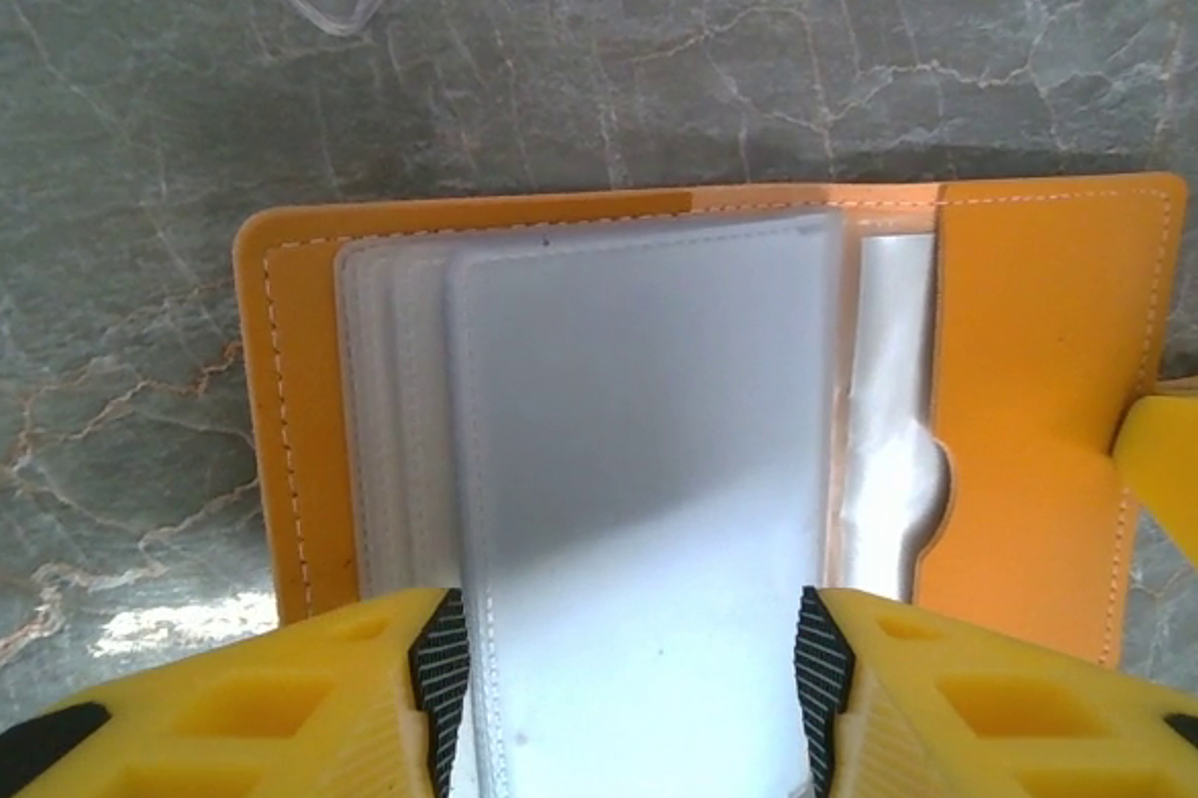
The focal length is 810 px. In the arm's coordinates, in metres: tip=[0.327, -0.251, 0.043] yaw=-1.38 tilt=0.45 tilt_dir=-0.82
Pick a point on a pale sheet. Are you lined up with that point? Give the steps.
Pale sheet: pixel (890, 366)
Going straight down, the gripper lands at: (593, 571)
Error right in the image ≈ 0.054 m
Error up in the image ≈ 0.019 m
Image right, in the arm's axes = (cos(yaw), sin(yaw)) = (cos(-1.38), sin(-1.38)) = (0.190, -0.982)
Image up, in the arm's axes = (-sin(yaw), cos(yaw)) = (0.982, 0.190)
Move = error right × image right + error up × image up = 0.054 × (0.190, -0.982) + 0.019 × (0.982, 0.190) = (0.029, -0.049) m
New position = tip + move = (0.327, -0.251) + (0.029, -0.049) = (0.356, -0.300) m
Distance to move = √(0.029² + (-0.049)²) = 0.057 m
Lined up (within 0.02 m)? 0.057 ≥ 0.02, so no
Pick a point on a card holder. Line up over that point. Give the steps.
Card holder: pixel (1041, 386)
Going straight down, the gripper lands at: (593, 571)
Error right in the image ≈ 0.088 m
Error up in the image ≈ 0.012 m
Image right, in the arm's axes = (cos(yaw), sin(yaw)) = (cos(-1.38), sin(-1.38)) = (0.190, -0.982)
Image up, in the arm's axes = (-sin(yaw), cos(yaw)) = (0.982, 0.190)
Move = error right × image right + error up × image up = 0.088 × (0.190, -0.982) + 0.012 × (0.982, 0.190) = (0.029, -0.084) m
New position = tip + move = (0.327, -0.251) + (0.029, -0.084) = (0.356, -0.335) m
Distance to move = √(0.029² + (-0.084)²) = 0.089 m
Lined up already (within 0.02 m)? 0.089 ≥ 0.02, so no
